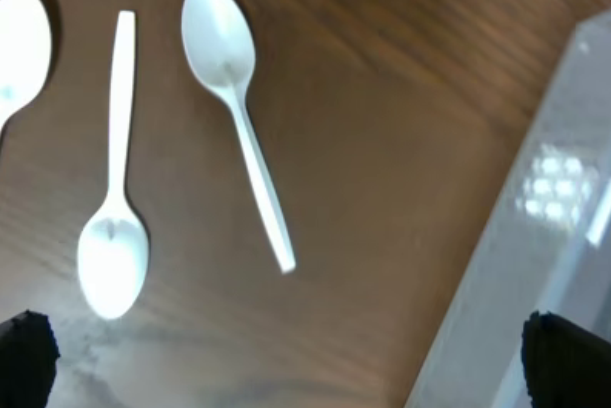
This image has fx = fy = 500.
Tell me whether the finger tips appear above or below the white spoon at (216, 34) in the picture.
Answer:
below
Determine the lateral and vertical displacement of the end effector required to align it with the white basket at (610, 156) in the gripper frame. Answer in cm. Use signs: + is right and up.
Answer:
[+15.7, -2.9]
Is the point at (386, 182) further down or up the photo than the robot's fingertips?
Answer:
up
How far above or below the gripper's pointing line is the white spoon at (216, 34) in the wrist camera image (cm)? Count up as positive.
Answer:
+1.5
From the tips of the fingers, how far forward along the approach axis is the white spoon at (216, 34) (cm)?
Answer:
21.0
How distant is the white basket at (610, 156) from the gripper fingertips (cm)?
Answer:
21.6
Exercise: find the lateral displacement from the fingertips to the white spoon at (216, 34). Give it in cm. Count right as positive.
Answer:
-3.8
